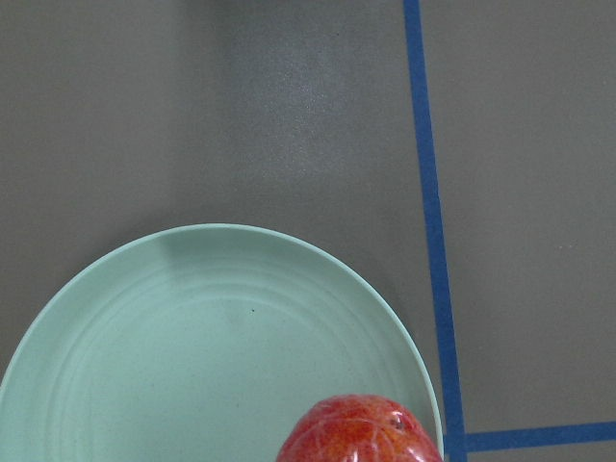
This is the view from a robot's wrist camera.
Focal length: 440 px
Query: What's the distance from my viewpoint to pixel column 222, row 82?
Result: The camera is 28.0 centimetres from pixel column 222, row 82.
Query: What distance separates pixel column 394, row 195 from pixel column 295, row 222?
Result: Straight line: 6.2 centimetres.
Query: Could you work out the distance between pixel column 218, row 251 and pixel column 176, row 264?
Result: ~2.5 centimetres
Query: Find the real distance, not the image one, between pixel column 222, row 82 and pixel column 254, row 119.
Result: Somewhere around 3.2 centimetres.
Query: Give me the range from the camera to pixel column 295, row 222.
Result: Approximately 26.8 centimetres.
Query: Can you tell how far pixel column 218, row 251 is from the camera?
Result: That's 24.5 centimetres.
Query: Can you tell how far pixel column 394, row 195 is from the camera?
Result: Depth: 26.9 centimetres.
